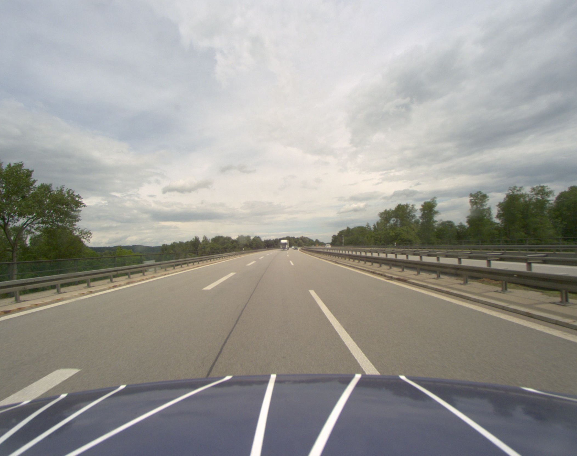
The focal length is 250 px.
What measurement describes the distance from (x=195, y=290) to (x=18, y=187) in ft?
169

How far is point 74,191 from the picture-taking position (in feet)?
153

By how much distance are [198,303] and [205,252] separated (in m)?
21.1

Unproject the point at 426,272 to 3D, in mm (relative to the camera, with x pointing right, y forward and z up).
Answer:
(5009, 9427, -1655)

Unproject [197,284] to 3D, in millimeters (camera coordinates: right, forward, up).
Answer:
(-4095, 10812, -2544)

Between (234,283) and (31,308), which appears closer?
(31,308)

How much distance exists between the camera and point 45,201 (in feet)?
142

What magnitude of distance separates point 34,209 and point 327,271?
56913 millimetres

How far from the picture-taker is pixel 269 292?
8726 millimetres

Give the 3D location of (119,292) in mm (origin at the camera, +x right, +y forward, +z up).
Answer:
(-6750, 9419, -2546)

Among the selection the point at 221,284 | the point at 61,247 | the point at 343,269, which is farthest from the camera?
the point at 61,247

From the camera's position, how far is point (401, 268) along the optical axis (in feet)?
37.2

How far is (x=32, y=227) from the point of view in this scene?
42.1m

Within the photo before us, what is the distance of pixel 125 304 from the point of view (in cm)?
698

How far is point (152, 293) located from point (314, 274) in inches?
328

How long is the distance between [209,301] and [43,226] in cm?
5774

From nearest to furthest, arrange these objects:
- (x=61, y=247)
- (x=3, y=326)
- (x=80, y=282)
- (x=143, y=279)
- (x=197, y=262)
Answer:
(x=3, y=326)
(x=80, y=282)
(x=143, y=279)
(x=197, y=262)
(x=61, y=247)

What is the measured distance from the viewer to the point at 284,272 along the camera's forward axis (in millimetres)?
15464

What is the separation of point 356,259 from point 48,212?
55.1m

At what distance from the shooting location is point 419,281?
9995 mm

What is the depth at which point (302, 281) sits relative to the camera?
11.4 metres

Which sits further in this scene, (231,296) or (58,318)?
(231,296)

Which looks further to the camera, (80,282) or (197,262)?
(197,262)
